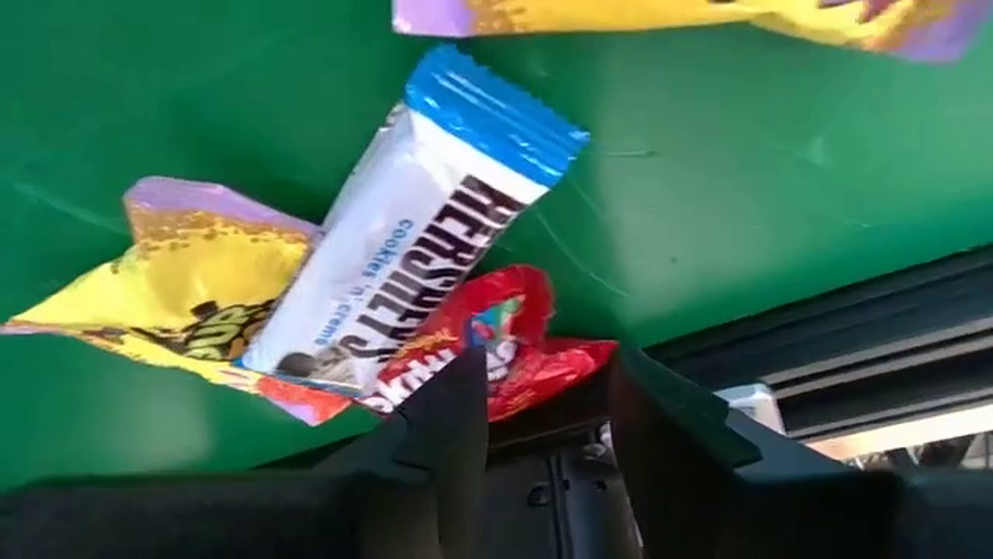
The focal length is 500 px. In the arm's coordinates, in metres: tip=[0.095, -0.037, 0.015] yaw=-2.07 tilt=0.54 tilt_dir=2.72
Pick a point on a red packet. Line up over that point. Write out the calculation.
Red packet: at (512, 342)
Spot straight below the gripper: (544, 294)
Offset right in the picture ≈ -0.008 m
Offset up in the picture ≈ -0.013 m
Picture right, in the arm's axes = (cos(yaw), sin(yaw)) = (cos(-2.07), sin(-2.07)) = (-0.479, -0.878)
Picture up, in the arm's axes = (-sin(yaw), cos(yaw)) = (0.878, -0.479)
Move = offset right × picture right + offset up × picture up = -0.008 × (-0.479, -0.878) + (-0.013) × (0.878, -0.479) = (-0.008, 0.013) m
Goal = tip + move = (0.095, -0.037) + (-0.008, 0.013) = (0.087, -0.024) m
Length of the move = √((-0.008)² + 0.013²) = 0.015 m
Lined up already (within 0.02 m)? 0.015 < 0.02, so yes
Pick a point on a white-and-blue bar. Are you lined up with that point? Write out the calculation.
White-and-blue bar: at (413, 218)
Spot straight below the gripper: (544, 294)
Offset right in the picture ≈ -0.027 m
Offset up in the picture ≈ 0.033 m
Picture right, in the arm's axes = (cos(yaw), sin(yaw)) = (cos(-2.07), sin(-2.07)) = (-0.479, -0.878)
Picture up, in the arm's axes = (-sin(yaw), cos(yaw)) = (0.878, -0.479)
Move = offset right × picture right + offset up × picture up = -0.027 × (-0.479, -0.878) + 0.033 × (0.878, -0.479) = (0.042, 0.008) m
Goal = tip + move = (0.095, -0.037) + (0.042, 0.008) = (0.137, -0.029) m
Length of the move = √(0.042² + 0.008²) = 0.043 m
Lined up (within 0.02 m)? 0.043 ≥ 0.02, so no
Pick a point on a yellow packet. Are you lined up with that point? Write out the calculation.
Yellow packet: at (188, 288)
Spot straight below the gripper: (544, 294)
Offset right in the picture ≈ -0.073 m
Offset up in the picture ≈ 0.018 m
Picture right, in the arm's axes = (cos(yaw), sin(yaw)) = (cos(-2.07), sin(-2.07)) = (-0.479, -0.878)
Picture up, in the arm's axes = (-sin(yaw), cos(yaw)) = (0.878, -0.479)
Move = offset right × picture right + offset up × picture up = -0.073 × (-0.479, -0.878) + 0.018 × (0.878, -0.479) = (0.051, 0.055) m
Goal = tip + move = (0.095, -0.037) + (0.051, 0.055) = (0.146, 0.018) m
Length of the move = √(0.051² + 0.055²) = 0.075 m
Lined up (within 0.02 m)? 0.075 ≥ 0.02, so no
